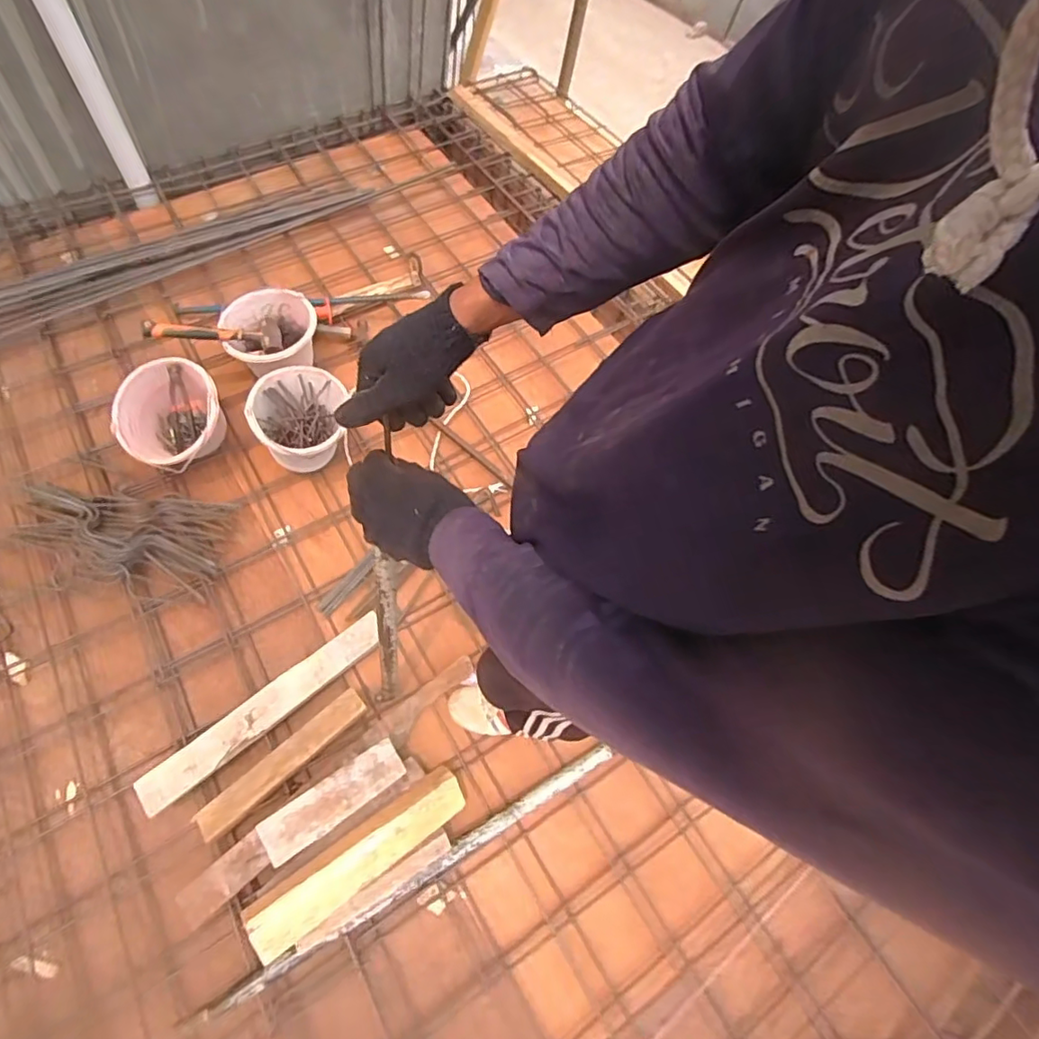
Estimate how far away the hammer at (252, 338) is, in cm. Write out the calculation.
Edge pixels: (144, 337), (282, 336)
Actual size across the view ~ 33.7 cm
Size in pixels = sqrt((282 - 144)**2 + (337 - 336)**2) = 138 px
Focal length ~ 550 px
Depth = focal length * actual size / size in pixels = 550 * 33.7 / 138 = 134.3 cm
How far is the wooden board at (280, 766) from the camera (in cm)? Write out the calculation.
Edge pixels: (200, 834), (360, 697)
Actual size across the view ~ 38.3 cm
Size in pixels = sqrt((360 - 200)**2 + (834 - 697)**2) = 211 px
Depth = focal length * actual size / size in pixels = 550 * 38.3 / 211 = 99.8 cm
